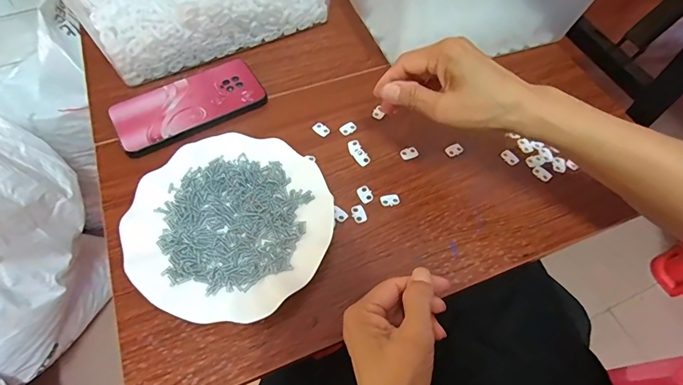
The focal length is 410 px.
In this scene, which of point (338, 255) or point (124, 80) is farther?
point (124, 80)

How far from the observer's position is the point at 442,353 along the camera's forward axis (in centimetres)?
44.5

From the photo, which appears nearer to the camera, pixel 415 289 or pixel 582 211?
pixel 415 289

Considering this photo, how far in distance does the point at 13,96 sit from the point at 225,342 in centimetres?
65.0

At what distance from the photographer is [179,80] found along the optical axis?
0.47 meters

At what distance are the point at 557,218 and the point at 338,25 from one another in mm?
366

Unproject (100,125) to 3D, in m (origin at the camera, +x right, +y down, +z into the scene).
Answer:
(-0.266, -0.074, 0.448)

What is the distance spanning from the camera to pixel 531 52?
52.6cm

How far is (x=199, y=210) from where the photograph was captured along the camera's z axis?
1.282 feet

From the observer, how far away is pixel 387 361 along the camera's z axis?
27.5 centimetres

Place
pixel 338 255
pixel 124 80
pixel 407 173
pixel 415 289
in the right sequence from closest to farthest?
pixel 415 289 < pixel 338 255 < pixel 407 173 < pixel 124 80

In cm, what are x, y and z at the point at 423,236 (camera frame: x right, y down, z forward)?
(7.9, 4.3, 39.2)

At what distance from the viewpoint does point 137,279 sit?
34.0cm

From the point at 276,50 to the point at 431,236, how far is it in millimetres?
313

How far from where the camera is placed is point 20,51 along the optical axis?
0.76 m

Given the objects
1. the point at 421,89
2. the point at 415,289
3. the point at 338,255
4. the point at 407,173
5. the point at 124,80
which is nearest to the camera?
the point at 415,289

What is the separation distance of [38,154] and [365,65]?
54.2cm

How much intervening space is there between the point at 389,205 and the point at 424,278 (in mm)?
110

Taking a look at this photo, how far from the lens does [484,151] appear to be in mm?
447

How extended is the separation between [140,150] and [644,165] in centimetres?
45.5

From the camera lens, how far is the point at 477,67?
0.32m

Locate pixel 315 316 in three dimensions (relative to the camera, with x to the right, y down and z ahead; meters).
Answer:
(-0.022, 0.106, 0.347)
